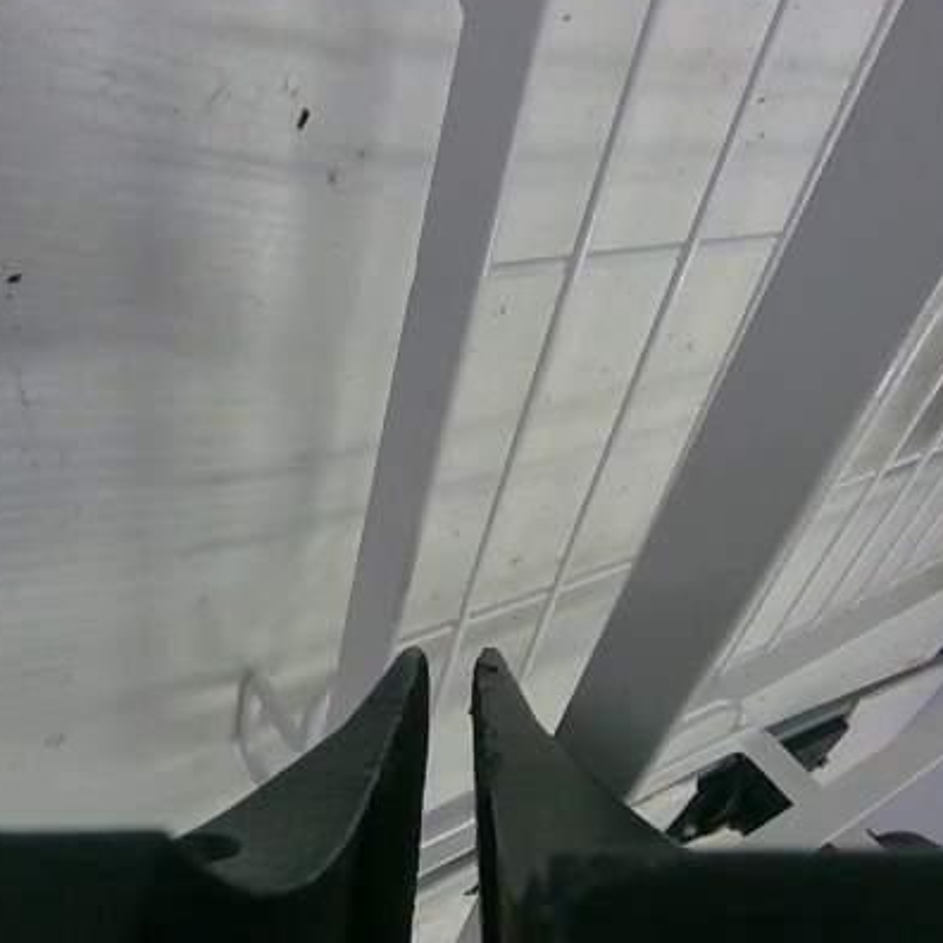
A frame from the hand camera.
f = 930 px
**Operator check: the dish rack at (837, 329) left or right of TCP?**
right

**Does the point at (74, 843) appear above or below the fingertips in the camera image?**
below

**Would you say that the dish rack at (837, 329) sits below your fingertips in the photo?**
no

